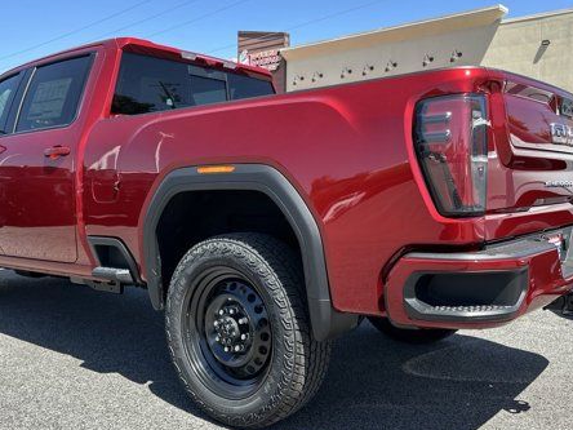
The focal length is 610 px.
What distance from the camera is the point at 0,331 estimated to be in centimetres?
480

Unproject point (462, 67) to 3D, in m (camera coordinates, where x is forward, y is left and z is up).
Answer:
(2.31, -0.67, 0.56)

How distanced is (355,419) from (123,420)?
1.17 metres

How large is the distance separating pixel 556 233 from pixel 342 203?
1.11 metres

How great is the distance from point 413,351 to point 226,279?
5.79 feet

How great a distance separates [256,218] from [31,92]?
7.01 ft

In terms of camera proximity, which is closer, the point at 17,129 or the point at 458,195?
the point at 458,195

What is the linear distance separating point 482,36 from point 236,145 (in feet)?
82.2

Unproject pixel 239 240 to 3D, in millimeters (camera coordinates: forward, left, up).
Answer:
(2945, 228, -124)

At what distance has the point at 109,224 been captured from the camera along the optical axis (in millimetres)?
3455

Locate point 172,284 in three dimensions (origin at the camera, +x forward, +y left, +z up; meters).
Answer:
(3.16, 0.59, -0.36)

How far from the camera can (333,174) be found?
8.35 feet

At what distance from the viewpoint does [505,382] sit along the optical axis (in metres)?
3.65

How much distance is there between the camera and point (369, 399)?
11.1ft

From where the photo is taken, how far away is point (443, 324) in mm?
2354

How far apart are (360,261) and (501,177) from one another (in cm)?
65

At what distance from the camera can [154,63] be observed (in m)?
4.00

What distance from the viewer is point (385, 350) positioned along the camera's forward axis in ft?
14.0

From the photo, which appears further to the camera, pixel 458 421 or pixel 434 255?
pixel 458 421

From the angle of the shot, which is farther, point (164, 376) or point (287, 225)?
point (164, 376)

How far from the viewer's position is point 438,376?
3765 millimetres

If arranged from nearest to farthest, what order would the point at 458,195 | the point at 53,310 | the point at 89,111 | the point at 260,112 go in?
the point at 458,195 → the point at 260,112 → the point at 89,111 → the point at 53,310

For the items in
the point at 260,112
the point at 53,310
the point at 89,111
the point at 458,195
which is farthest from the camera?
the point at 53,310
